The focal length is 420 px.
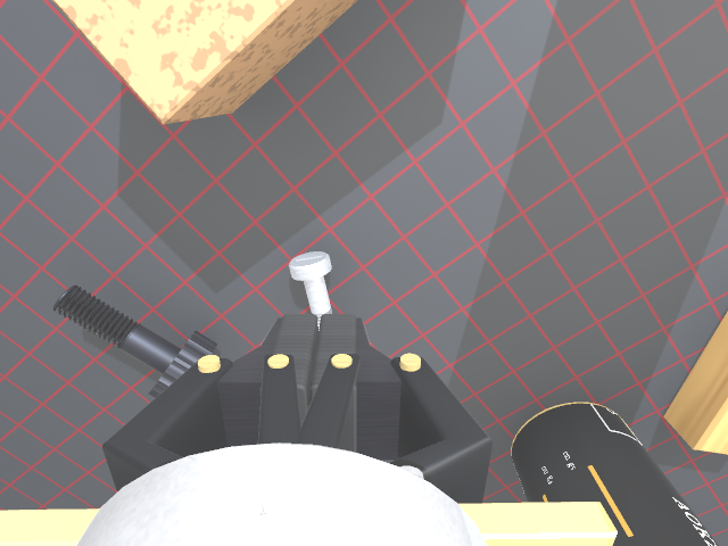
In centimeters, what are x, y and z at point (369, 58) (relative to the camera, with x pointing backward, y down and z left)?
(-13.3, -6.8, -0.2)

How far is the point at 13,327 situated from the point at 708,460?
0.321 meters

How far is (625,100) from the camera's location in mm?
137

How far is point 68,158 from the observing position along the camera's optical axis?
14.7 cm

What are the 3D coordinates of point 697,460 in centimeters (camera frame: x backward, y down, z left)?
(-20.1, 9.0, -16.1)

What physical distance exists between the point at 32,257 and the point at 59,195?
30 millimetres

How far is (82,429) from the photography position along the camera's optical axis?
0.198m

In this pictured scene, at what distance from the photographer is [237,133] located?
143 millimetres

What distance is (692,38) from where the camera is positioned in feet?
0.426

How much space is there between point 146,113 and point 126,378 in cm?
11.4

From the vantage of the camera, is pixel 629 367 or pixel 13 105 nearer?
pixel 13 105

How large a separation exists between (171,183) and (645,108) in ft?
0.540

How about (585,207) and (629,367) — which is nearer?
(585,207)

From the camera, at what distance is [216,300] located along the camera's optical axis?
0.555ft

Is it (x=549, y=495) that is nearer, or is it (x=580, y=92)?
(x=580, y=92)

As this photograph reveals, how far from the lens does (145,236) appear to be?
0.158 metres

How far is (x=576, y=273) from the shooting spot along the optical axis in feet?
0.532
